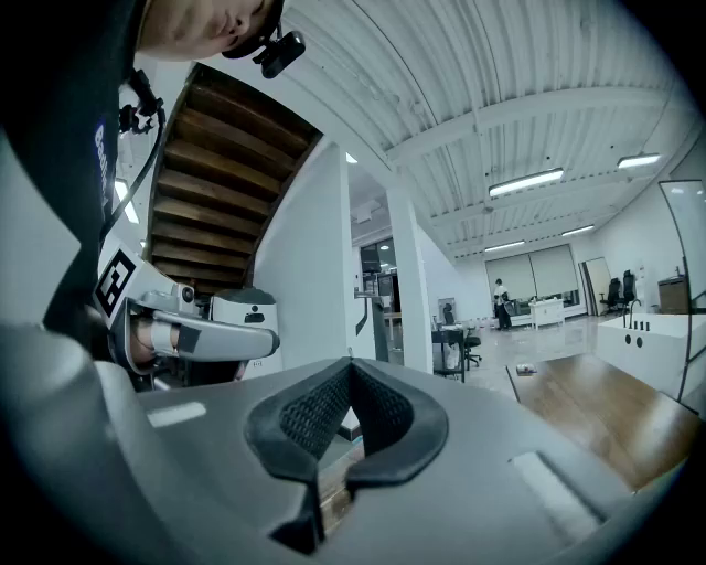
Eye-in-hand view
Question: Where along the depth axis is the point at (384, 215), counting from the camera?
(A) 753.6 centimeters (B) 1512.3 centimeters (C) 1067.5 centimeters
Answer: A

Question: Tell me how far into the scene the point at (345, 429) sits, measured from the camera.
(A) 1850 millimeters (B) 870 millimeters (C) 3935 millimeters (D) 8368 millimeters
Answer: B

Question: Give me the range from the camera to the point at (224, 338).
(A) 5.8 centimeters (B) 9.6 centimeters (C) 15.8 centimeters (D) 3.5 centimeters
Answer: B

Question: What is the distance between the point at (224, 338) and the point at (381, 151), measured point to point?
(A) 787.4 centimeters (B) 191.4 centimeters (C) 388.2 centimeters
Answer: B

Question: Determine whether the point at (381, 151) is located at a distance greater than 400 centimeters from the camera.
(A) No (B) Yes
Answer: A

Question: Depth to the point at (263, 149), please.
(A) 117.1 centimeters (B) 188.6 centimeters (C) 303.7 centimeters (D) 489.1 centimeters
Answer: A

